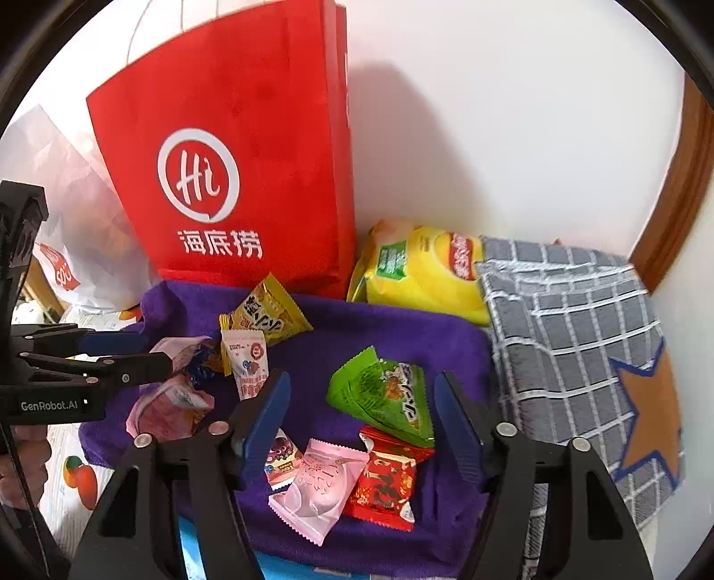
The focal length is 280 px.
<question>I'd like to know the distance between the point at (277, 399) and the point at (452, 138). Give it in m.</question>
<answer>I'd say 0.28 m.</answer>
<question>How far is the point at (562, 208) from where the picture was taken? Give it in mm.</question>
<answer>Maybe 271 mm.</answer>
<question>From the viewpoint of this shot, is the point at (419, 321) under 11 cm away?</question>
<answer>nope</answer>
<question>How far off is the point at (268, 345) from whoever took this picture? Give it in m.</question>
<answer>It's roughly 0.24 m from the lens.</answer>
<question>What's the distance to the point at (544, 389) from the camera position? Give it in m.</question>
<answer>0.16 m, roughly.</answer>
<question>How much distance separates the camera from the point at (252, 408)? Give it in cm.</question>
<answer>8 cm from the camera.</answer>
